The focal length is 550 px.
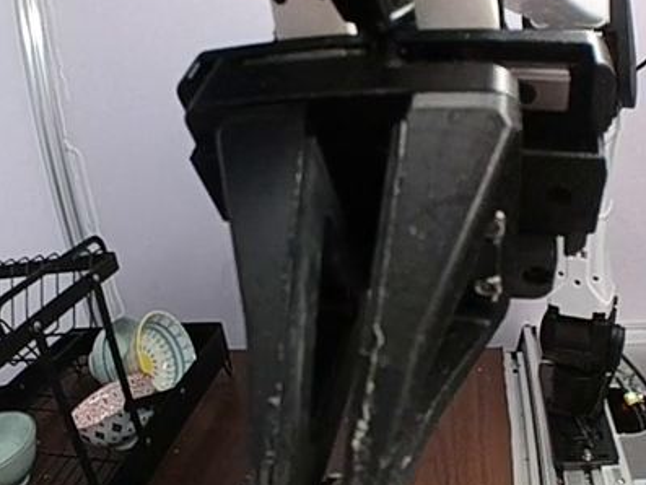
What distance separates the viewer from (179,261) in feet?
2.89

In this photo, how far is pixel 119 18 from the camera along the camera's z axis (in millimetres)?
766

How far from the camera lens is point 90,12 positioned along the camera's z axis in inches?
30.43

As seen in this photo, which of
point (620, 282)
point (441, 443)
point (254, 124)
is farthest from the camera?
point (620, 282)

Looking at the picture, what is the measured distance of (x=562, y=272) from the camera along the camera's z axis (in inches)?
19.13

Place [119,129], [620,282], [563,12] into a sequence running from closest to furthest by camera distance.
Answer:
[563,12] < [620,282] < [119,129]

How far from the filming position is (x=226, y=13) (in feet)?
2.38

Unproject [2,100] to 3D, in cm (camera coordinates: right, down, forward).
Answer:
(-50.2, -23.6, 74.9)

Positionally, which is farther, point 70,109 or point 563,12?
point 70,109

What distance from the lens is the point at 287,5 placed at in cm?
11.5

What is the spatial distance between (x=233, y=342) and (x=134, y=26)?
0.53 m

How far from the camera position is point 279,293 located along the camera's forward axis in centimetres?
9.2

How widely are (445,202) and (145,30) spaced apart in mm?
799

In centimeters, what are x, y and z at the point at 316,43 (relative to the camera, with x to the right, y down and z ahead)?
(-0.1, -4.5, 11.8)

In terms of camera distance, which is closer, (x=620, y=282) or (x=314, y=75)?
(x=314, y=75)

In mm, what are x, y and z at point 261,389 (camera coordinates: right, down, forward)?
(-10, 24, 89)

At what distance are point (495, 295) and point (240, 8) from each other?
2.325 ft

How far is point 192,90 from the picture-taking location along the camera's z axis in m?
0.13

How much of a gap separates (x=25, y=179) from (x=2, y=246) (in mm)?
122

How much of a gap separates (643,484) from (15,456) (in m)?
0.65

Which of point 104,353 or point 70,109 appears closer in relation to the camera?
point 104,353

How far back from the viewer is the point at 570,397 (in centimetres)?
53.2

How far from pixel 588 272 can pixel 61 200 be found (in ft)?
2.66
